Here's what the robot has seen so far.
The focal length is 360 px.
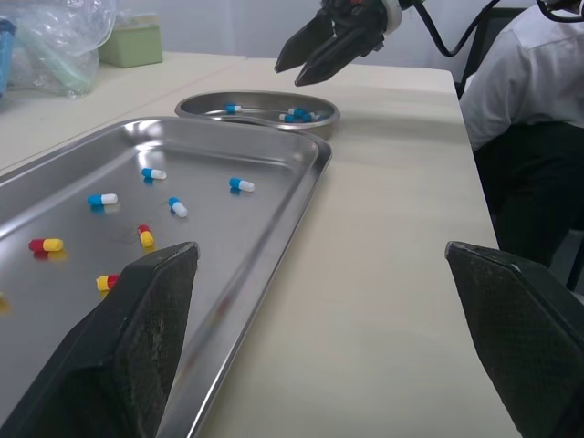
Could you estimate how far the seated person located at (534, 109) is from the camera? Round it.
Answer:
82 cm
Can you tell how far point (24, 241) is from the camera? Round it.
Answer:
23 cm
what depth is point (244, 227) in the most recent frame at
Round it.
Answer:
24 cm
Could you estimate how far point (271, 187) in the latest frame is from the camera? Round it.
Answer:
28 cm
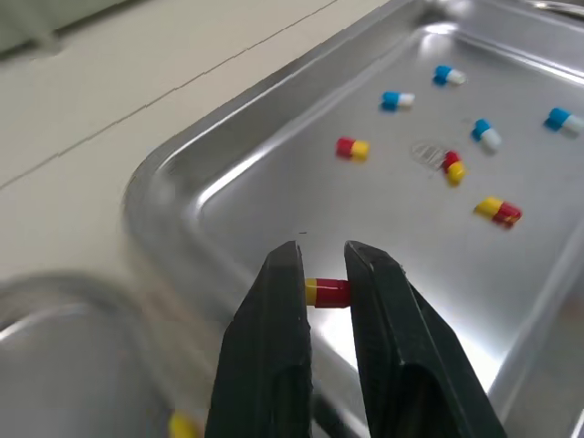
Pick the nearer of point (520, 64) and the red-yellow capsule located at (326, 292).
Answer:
the red-yellow capsule located at (326, 292)
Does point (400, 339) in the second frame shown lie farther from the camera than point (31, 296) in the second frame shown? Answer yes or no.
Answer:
no
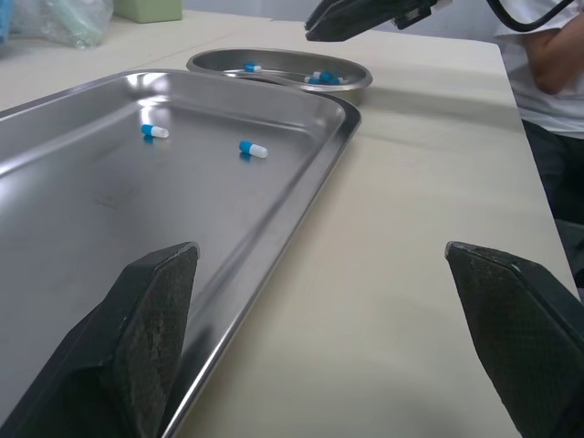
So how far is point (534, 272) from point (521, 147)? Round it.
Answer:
24 cm
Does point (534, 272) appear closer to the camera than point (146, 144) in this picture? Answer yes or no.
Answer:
yes
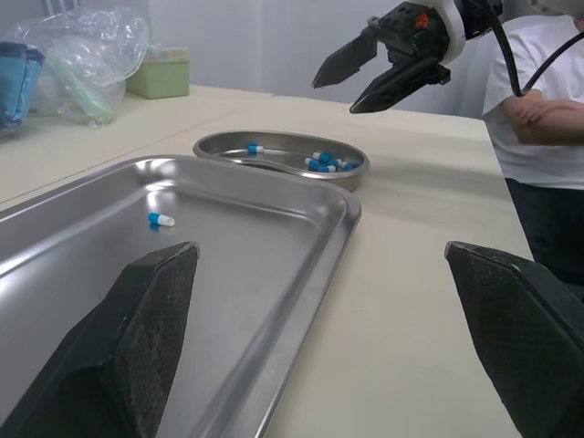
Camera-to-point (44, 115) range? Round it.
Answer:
51 cm
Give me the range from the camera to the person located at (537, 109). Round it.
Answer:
88 cm
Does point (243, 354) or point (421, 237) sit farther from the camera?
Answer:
point (421, 237)
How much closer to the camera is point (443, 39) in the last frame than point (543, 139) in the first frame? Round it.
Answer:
52 cm
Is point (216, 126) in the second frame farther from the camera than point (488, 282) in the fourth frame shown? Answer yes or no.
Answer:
yes
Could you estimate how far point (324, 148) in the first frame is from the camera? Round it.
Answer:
29 cm
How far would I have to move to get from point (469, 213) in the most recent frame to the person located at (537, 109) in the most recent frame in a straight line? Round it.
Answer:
78 cm
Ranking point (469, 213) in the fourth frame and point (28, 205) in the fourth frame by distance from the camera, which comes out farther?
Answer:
point (469, 213) in the fourth frame
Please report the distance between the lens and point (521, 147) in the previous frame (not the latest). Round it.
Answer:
27 cm
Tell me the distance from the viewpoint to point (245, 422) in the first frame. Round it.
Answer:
13 cm
